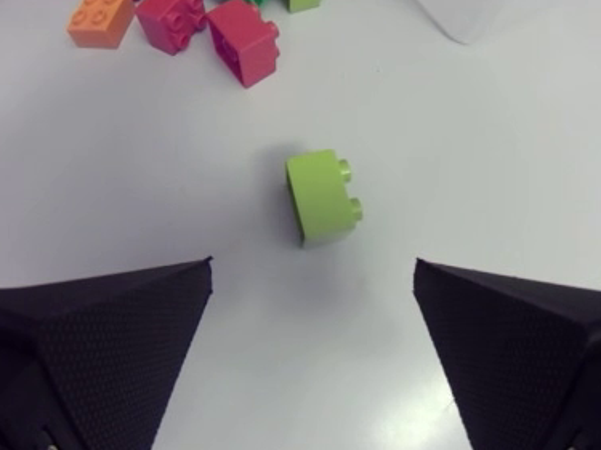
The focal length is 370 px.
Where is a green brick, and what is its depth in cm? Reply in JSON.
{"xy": [329, 212], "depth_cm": 13.0}
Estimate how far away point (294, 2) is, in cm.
18.8
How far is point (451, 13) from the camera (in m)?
0.21
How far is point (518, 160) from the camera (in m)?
0.18
